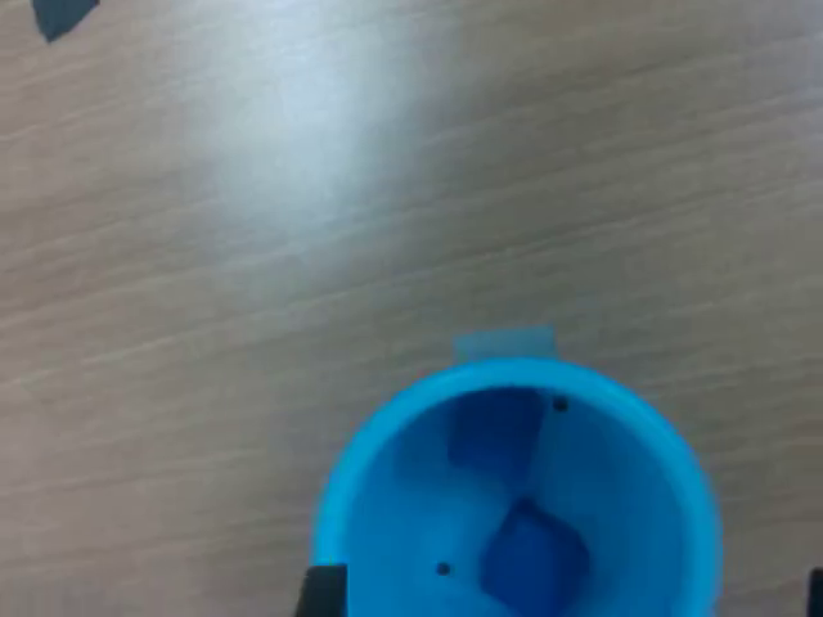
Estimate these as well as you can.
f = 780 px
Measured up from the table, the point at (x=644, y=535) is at 4.3 centimeters.
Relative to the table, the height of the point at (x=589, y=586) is 1.9 centimeters.
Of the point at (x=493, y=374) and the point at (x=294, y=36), the point at (x=493, y=374) is higher.
